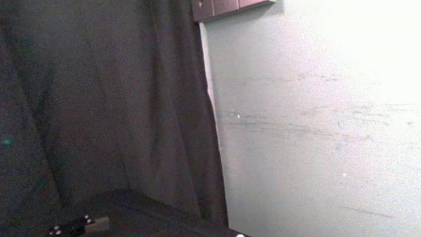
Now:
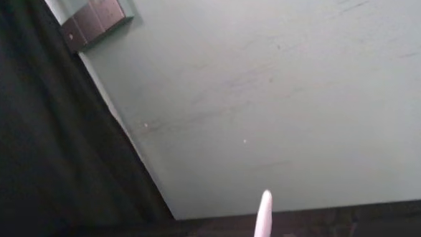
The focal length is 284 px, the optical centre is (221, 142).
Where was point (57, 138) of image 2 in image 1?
[150, 100]
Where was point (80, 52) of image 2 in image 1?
[201, 23]
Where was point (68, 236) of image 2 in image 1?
[129, 200]
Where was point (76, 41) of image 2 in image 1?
[203, 10]
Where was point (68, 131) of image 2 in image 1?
[162, 97]
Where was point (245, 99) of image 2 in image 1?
[366, 132]
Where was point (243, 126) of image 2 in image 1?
[349, 159]
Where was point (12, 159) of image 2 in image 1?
[106, 107]
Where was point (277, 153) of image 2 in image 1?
[378, 202]
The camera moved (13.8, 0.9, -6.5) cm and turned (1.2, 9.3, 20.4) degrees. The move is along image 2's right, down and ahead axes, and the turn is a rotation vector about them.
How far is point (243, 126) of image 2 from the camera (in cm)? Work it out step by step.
Same point in image 1: (349, 159)
Lens distortion: small
With the camera's turn undone = (349, 159) rotated by (-1.2, -9.3, -20.4) degrees = (297, 128)
Disparity in x = 297 - 243 = 54 px
Pixels from centre = 297 - 221 = 76 px
Depth = (focal length * move right - pixels from centre * move ahead) / disparity = (284 * 13.8 - 76 * (-6.5)) / 54 = (3919.2 - (-494)) / 54 = 4413.2 / 54 = 81.7 cm
